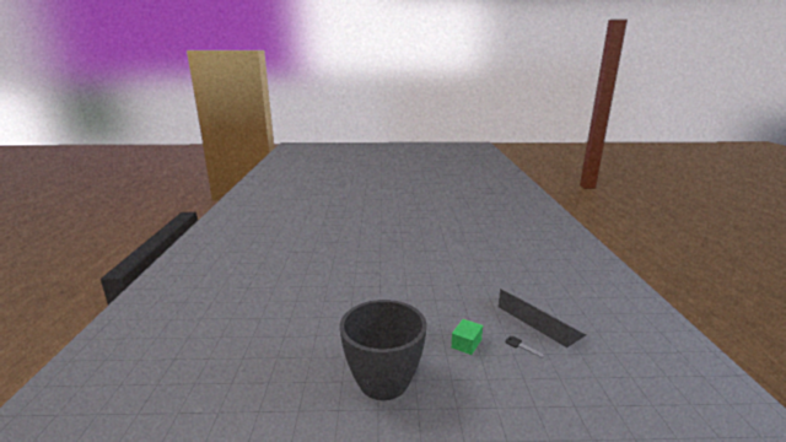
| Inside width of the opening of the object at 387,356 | 3 inches |
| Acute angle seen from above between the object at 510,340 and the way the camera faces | 45° |
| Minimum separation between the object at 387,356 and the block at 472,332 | 3 inches |
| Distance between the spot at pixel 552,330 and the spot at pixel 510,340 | 2 inches |
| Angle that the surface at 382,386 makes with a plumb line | 16° |
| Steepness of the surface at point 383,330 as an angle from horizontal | 78° |
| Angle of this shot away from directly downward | 68° |
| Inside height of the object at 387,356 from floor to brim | 3 inches |
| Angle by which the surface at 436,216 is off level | 0° |
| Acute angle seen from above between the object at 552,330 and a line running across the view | 54° |
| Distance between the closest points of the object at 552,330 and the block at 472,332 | 3 inches |
